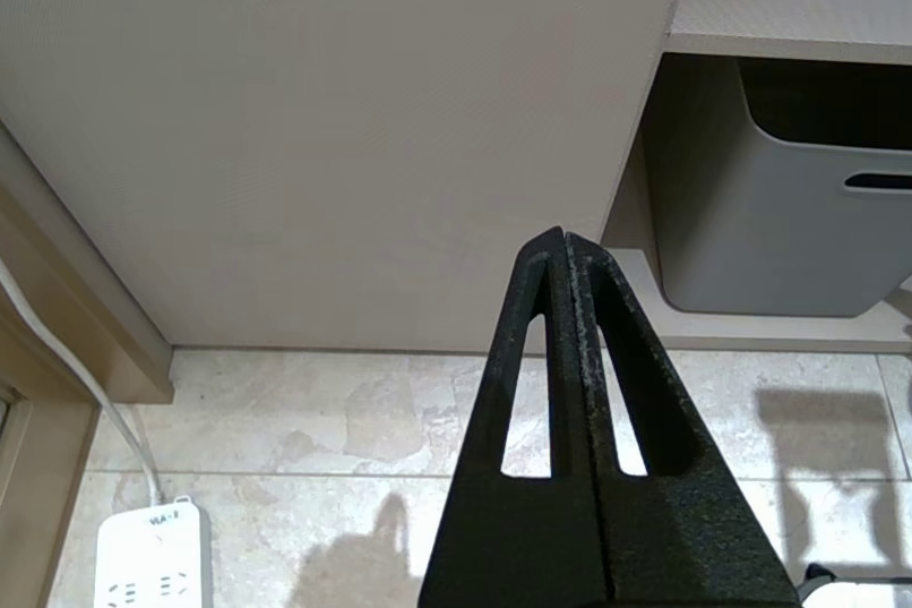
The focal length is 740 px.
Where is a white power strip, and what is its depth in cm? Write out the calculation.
Position in the image: (151, 583)
Opposite edges: (95, 580), (206, 580)
Span in the image = 206 - 95 = 111 px
Actual span ~ 10.3 cm
Depth = focal length * actual span / span in the image = 740 * 10.3 / 111 = 68.7 cm
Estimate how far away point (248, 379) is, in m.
0.80
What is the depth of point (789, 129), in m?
0.81
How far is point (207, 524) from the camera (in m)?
0.73
